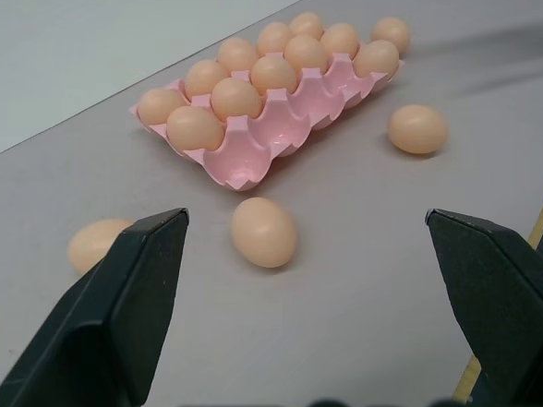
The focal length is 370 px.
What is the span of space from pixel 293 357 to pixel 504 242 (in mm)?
143

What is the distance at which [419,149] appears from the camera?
282 millimetres

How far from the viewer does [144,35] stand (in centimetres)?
45.2

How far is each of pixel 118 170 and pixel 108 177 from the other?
0.034 feet

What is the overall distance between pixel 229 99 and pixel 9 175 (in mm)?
187

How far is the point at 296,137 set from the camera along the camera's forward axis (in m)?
0.29

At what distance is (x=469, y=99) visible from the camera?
1.114 feet

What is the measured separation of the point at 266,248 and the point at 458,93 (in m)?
0.26

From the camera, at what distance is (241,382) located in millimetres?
184

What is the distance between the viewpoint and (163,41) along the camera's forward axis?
1.438 feet

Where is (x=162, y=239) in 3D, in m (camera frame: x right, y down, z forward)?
(-0.024, 0.008, 0.082)

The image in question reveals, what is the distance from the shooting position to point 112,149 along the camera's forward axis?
0.31m

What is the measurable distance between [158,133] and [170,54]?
0.19 m

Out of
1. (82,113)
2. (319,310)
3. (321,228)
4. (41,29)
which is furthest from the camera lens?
(41,29)

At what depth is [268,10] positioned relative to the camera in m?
0.49

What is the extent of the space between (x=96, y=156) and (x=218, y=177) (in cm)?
11.9

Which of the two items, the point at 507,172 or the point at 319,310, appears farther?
the point at 507,172

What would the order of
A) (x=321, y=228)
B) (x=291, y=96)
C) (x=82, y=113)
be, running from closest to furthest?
1. (x=321, y=228)
2. (x=291, y=96)
3. (x=82, y=113)

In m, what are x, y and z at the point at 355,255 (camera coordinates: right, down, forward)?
(0.054, 0.033, 0.232)

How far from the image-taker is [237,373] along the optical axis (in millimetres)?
187

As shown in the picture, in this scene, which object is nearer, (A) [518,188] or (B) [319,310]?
(B) [319,310]

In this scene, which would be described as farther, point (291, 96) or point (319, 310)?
point (291, 96)

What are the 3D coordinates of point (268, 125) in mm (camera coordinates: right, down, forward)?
(-3, -62, 291)
